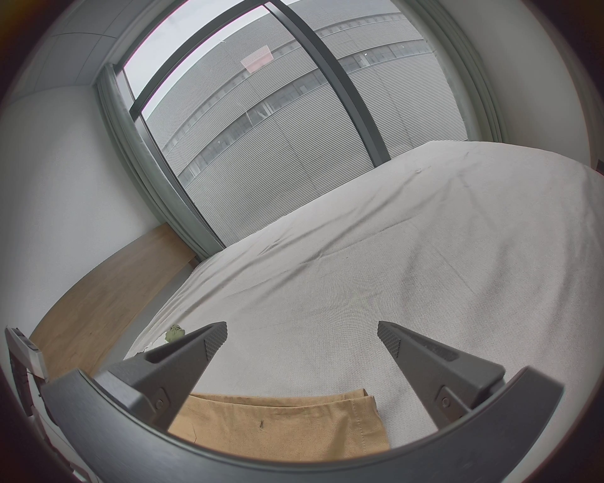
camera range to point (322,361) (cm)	17.3
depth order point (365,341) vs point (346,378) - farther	point (365,341)
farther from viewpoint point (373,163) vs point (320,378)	point (373,163)
